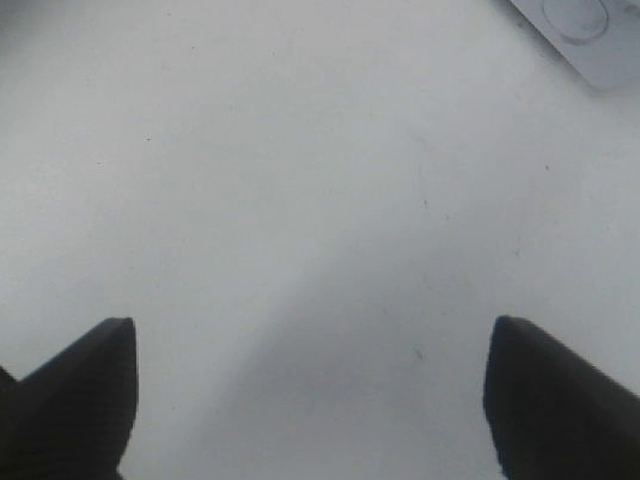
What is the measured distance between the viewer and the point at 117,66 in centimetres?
30.1

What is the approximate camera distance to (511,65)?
0.348m

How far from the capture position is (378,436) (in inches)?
12.49

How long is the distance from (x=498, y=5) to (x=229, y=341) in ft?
0.806

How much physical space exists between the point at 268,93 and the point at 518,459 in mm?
245

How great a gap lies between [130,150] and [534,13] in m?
0.226

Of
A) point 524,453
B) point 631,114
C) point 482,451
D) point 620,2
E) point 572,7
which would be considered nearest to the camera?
point 524,453

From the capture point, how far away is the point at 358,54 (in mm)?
328

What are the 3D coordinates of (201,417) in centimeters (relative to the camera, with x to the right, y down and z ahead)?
(-5.8, 8.7, 30.1)

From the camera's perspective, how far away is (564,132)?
1.155 ft

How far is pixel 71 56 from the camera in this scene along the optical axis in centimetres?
29.6

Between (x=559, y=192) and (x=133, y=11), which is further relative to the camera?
(x=559, y=192)

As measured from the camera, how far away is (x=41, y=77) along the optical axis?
0.962 feet

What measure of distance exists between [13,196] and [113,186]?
46 mm

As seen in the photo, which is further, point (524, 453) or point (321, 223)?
point (321, 223)

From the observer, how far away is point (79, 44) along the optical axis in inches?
11.71

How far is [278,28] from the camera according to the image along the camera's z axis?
319 millimetres

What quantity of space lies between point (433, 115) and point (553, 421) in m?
0.260

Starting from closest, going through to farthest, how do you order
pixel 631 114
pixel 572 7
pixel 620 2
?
pixel 620 2 < pixel 572 7 < pixel 631 114

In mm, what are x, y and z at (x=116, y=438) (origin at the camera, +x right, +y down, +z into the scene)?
(-36, 35, 109)

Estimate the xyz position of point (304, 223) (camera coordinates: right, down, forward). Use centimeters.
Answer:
(-0.8, -0.9, 31.6)

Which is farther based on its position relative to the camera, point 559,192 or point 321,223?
point 559,192

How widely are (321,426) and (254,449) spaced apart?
3.5 cm
